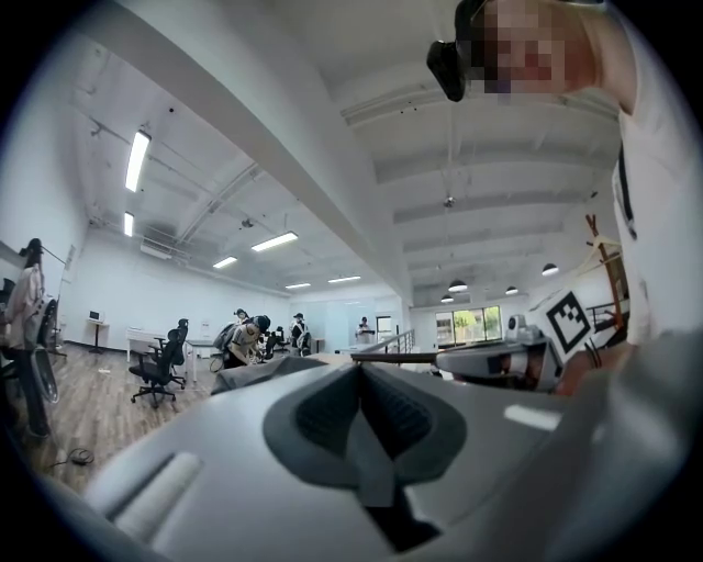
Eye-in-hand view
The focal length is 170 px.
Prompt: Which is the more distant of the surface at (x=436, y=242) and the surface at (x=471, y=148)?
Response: surface at (x=436, y=242)

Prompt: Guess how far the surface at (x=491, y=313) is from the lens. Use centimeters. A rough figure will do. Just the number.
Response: 583

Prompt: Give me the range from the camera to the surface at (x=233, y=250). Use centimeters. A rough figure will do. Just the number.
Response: 497

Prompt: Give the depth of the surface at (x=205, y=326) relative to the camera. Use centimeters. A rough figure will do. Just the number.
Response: 449

